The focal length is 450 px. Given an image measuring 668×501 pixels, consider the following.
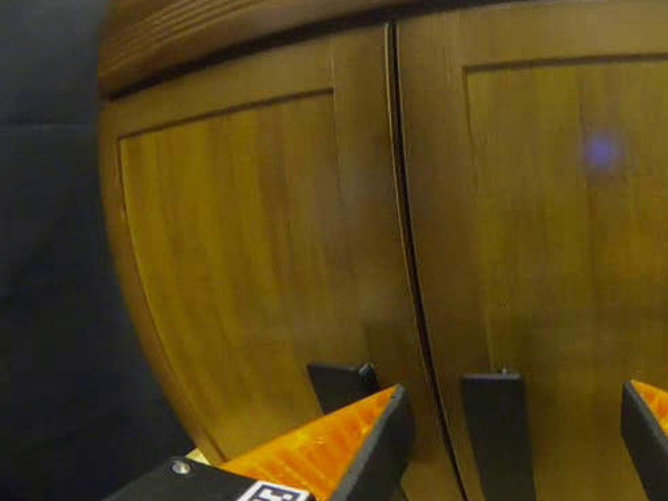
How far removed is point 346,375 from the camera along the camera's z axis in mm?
241

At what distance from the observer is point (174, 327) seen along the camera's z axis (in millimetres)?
341

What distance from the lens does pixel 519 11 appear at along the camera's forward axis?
0.146 metres

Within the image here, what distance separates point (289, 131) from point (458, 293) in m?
0.127

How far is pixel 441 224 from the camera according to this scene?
0.192 metres

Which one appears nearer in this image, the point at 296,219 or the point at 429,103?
the point at 429,103

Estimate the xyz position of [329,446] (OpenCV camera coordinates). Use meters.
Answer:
(-0.007, 0.065, 0.119)

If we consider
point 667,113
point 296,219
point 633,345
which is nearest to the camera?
point 667,113

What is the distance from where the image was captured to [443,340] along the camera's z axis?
212mm

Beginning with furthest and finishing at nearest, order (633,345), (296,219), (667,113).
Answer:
(296,219) → (633,345) → (667,113)

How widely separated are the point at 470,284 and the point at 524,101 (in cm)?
9.8

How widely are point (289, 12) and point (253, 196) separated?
4.54 inches

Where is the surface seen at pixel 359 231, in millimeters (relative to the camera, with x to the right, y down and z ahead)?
(13, -11, 216)

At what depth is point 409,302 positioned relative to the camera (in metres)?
0.214

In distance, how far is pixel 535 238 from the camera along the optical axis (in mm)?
171

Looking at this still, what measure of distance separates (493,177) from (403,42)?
0.083 metres

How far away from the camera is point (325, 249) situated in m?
0.231

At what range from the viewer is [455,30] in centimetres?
16.4

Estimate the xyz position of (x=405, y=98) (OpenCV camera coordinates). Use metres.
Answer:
(0.029, -0.078, 0.184)

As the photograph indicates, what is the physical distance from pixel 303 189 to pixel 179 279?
0.481ft

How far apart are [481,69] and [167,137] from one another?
213 millimetres

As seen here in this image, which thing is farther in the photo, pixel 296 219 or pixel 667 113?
pixel 296 219
